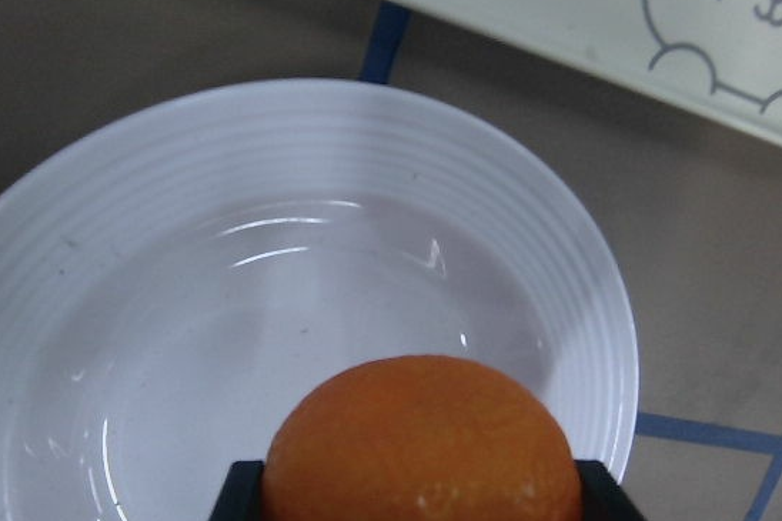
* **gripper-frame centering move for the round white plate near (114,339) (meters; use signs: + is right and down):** [-0.080, -0.032]
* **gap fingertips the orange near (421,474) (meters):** 0.036
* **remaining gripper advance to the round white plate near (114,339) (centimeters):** 2.4
